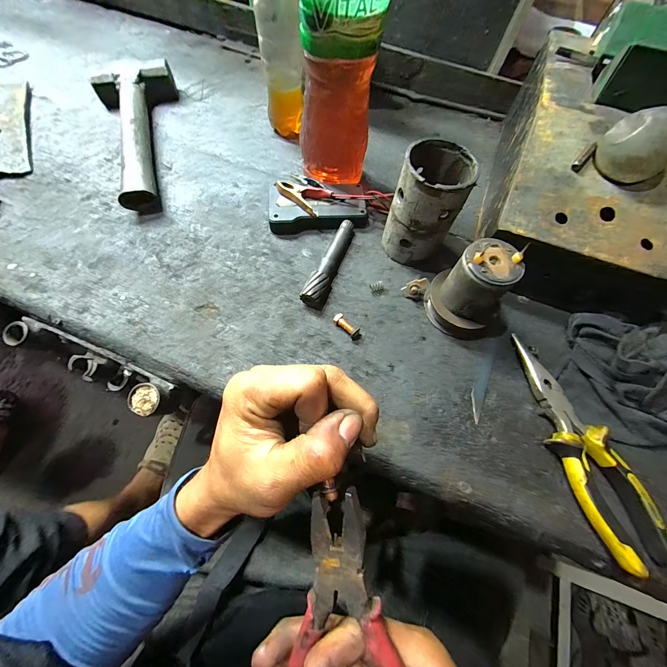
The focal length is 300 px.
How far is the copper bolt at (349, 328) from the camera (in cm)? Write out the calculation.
Edge pixels: (335, 315), (360, 338)
True size ≈ 3.6 cm
Size in pixels = √((360 − 335)² + (338 − 315)²) = 34 px
Depth = focal length × true size / size in pixels = 300 × 3.6 / 34 = 31.8 cm
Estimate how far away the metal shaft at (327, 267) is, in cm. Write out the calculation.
Edge pixels: (351, 221), (308, 307)
True size ≈ 10.8 cm
Size in pixels = √((351 − 308)² + (307 − 221)²) = 96 px
Depth = focal length × true size / size in pixels = 300 × 10.8 / 96 = 33.8 cm
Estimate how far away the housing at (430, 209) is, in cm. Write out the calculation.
Edge pixels: (446, 140), (411, 265)
True size ≈ 13.8 cm
Size in pixels = √((446 − 411)² + (265 − 140)²) = 130 px
Depth = focal length × true size / size in pixels = 300 × 13.8 / 130 = 31.8 cm
